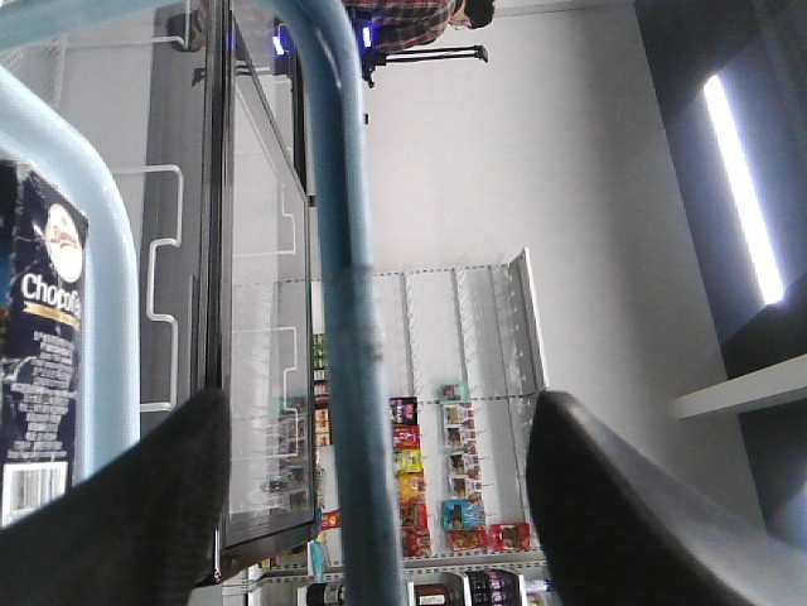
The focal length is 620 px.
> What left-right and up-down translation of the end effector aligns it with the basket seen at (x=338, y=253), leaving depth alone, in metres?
left by 0.01 meters and up by 0.04 meters
